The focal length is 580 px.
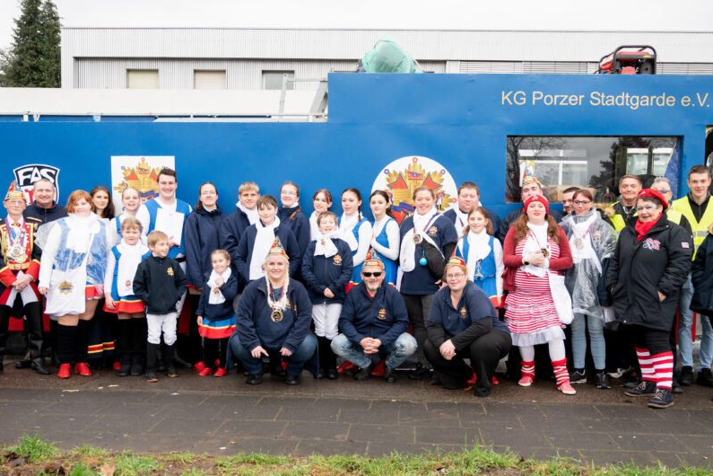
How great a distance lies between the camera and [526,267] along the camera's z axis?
5330 mm

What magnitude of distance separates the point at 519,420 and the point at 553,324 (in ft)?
3.65

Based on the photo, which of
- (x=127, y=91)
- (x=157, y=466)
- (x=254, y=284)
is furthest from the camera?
(x=127, y=91)

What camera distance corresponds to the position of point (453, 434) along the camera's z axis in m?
4.17

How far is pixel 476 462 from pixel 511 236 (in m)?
2.35

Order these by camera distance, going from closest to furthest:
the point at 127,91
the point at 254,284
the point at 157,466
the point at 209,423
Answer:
the point at 157,466
the point at 209,423
the point at 254,284
the point at 127,91

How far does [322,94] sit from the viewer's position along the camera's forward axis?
285 inches

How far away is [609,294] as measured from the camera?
525 centimetres

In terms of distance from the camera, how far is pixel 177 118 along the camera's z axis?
7.23m

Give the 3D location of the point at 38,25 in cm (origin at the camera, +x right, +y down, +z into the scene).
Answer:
(-2303, -1535, 4174)

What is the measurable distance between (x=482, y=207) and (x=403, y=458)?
103 inches

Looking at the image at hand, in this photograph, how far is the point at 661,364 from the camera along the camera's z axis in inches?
195

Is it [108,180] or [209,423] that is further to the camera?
[108,180]

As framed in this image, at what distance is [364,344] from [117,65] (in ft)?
86.7

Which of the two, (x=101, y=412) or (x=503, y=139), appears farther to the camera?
(x=503, y=139)

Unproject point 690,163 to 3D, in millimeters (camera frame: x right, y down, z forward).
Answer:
(3350, -754, 5832)

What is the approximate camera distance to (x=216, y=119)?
21.8 feet

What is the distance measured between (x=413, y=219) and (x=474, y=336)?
1278mm

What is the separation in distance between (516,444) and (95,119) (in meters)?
5.76

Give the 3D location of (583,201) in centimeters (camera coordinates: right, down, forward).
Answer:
(207, -33, 531)

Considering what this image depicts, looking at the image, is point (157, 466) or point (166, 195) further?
point (166, 195)

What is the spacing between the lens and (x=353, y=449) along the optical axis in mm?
3908

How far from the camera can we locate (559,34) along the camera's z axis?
25083mm
